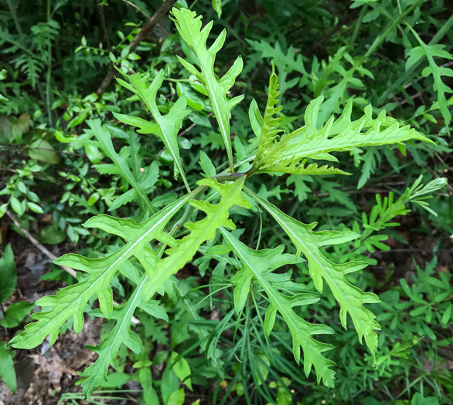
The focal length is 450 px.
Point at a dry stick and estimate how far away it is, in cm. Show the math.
Pixel: (49, 253)
Endpoints: (6, 213), (136, 324)
Size in the image = sqrt((136 - 6)^2 + (324 - 213)^2) = 171 px
Physical size: about 18.6 cm
Distance from the camera = focal length * physical size / size in the image = 450 * 18.6 / 171 = 48.9 cm
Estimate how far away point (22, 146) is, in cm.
45.9
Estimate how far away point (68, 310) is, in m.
0.289
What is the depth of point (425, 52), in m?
0.409
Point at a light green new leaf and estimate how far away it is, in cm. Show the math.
Pixel: (97, 275)
Endpoints: (18, 347), (194, 191)
Size in the image = sqrt((194 - 18)^2 + (347 - 191)^2) = 235 px
Physical size: about 15.4 cm
Distance from the camera = focal length * physical size / size in the image = 450 * 15.4 / 235 = 29.5 cm
